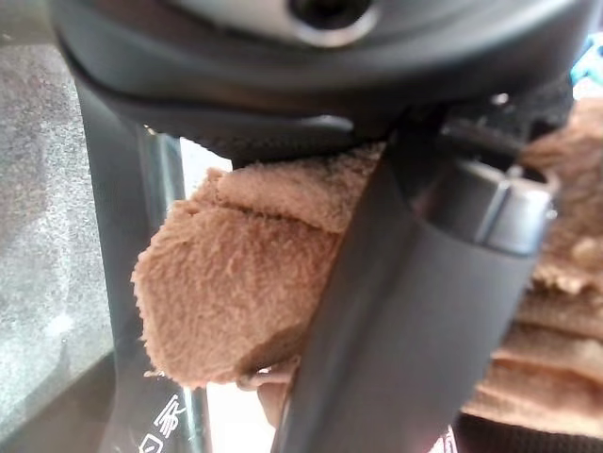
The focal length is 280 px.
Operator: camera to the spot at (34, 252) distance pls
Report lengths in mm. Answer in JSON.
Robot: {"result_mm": 467}
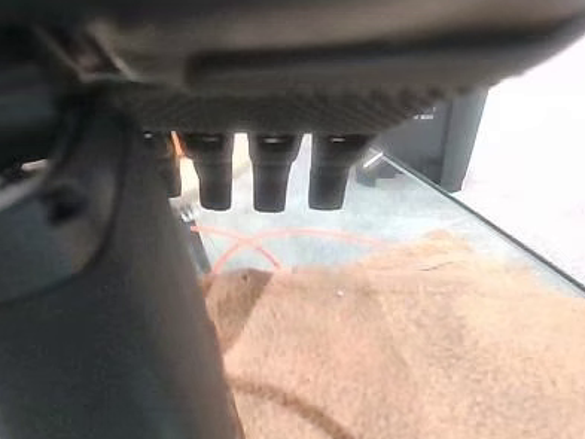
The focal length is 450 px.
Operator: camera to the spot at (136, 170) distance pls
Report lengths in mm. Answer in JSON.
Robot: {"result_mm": 62}
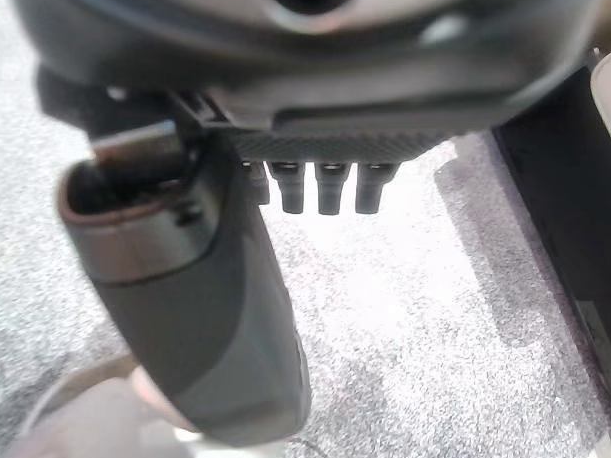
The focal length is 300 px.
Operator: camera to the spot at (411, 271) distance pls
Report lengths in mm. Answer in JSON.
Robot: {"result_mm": 531}
